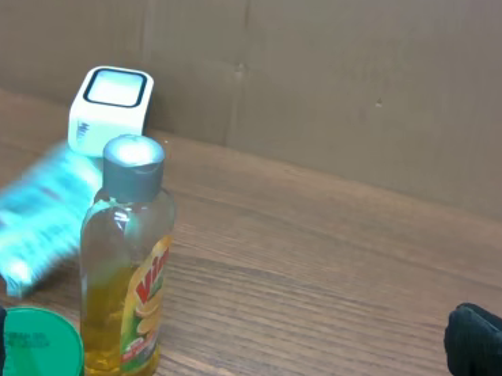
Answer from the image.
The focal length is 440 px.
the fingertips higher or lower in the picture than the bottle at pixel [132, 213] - lower
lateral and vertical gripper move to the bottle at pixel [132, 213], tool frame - 5.3 cm to the left, then 4.6 cm down
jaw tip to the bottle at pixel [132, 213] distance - 14.0 cm
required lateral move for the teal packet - left
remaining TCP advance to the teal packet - 21.6 cm
